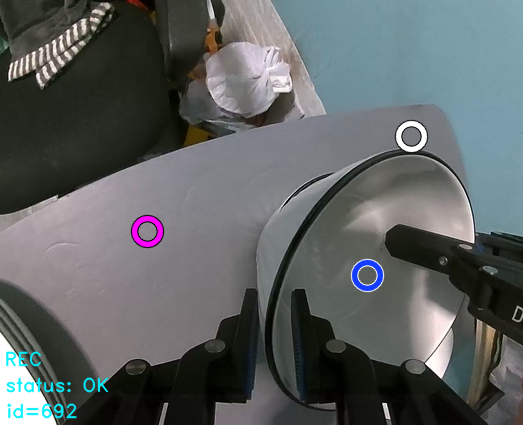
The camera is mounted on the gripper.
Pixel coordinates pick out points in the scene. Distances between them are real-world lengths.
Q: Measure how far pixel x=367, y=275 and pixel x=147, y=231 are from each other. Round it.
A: 14 centimetres
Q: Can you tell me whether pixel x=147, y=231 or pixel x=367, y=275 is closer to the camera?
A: pixel x=367, y=275
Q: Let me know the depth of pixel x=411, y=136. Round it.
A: 24 centimetres
